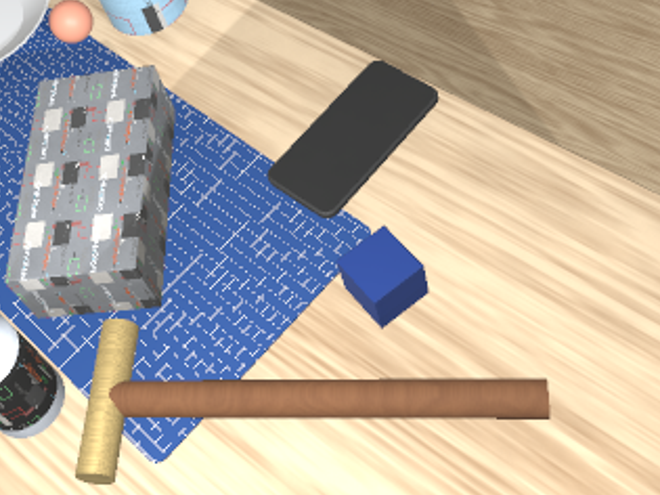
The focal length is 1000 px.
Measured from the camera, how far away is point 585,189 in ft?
2.421

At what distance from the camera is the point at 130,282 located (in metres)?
0.709

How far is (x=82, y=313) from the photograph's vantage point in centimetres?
75.1

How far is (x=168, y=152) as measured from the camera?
80.2 cm

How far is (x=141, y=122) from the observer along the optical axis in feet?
2.477

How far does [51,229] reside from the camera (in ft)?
2.360

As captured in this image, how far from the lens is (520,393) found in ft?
2.115
